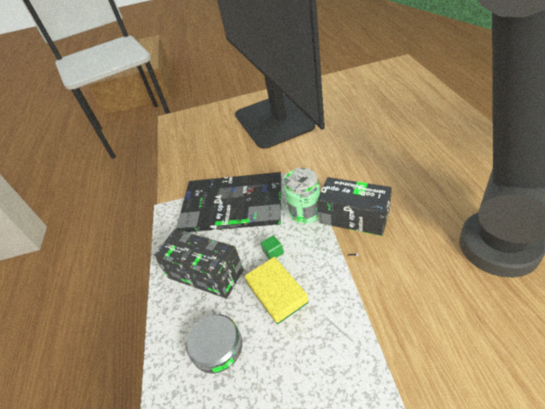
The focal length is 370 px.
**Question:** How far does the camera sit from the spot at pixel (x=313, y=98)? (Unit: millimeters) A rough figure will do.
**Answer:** 717 mm

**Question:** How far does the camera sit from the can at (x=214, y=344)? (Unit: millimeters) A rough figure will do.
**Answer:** 571 mm

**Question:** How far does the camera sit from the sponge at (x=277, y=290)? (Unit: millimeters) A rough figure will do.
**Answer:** 629 mm

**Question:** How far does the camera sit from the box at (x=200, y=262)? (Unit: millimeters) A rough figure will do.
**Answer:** 636 mm

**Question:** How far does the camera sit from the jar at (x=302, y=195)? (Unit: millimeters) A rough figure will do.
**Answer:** 699 mm

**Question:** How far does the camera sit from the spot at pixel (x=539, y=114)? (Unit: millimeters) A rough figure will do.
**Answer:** 439 mm

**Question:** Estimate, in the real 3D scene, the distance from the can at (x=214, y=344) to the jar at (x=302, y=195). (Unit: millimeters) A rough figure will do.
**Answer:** 301 mm

